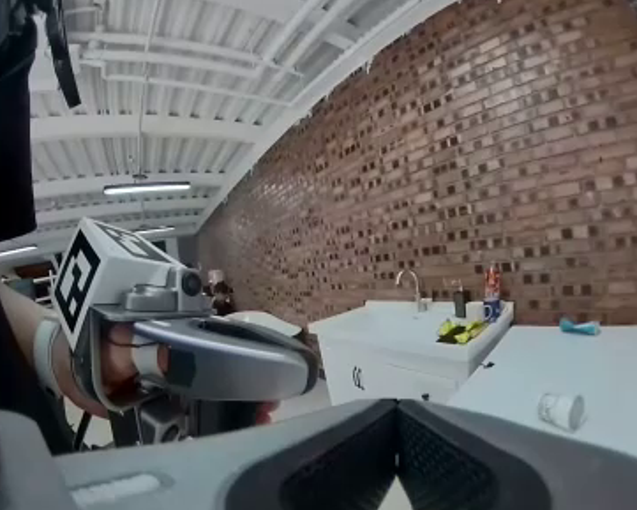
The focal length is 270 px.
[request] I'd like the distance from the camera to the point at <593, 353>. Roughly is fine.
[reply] Approximately 482 mm.
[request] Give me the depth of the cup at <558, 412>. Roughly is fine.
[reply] 317 mm, roughly.
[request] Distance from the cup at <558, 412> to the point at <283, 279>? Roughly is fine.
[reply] I get 2742 mm.
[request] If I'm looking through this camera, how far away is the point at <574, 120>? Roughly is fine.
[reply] 687 mm or so.
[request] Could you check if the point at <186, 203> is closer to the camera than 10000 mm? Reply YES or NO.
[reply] YES
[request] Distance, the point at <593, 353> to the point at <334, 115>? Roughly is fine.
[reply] ~2148 mm
